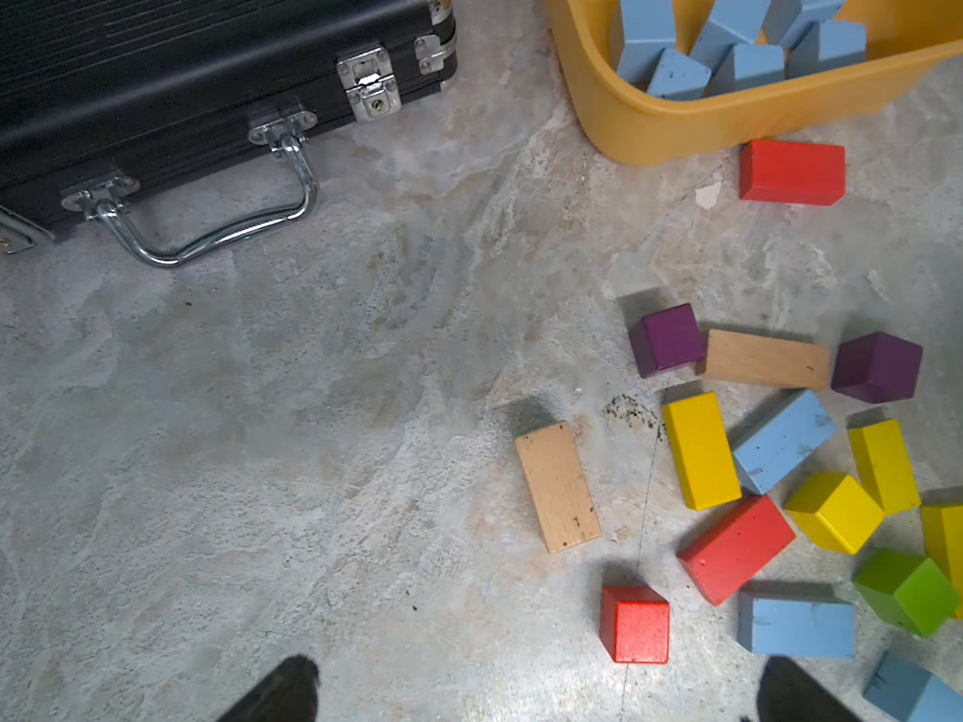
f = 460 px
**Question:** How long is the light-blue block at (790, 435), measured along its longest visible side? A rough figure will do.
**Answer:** approx. 6 centimeters

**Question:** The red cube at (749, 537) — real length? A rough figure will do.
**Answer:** approx. 6 centimeters

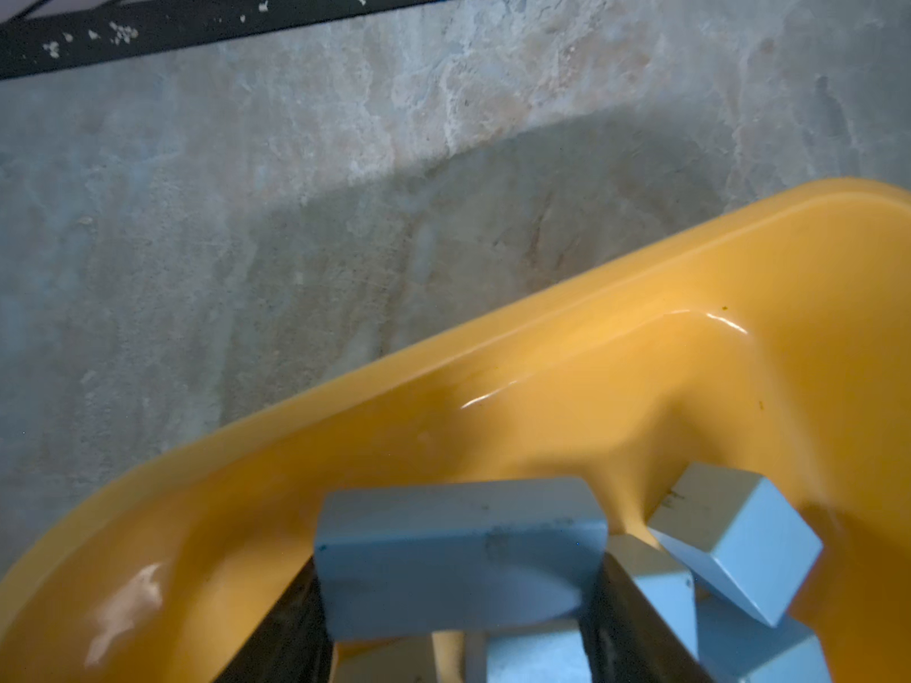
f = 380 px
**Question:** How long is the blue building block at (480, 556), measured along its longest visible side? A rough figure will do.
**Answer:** approx. 6 centimeters

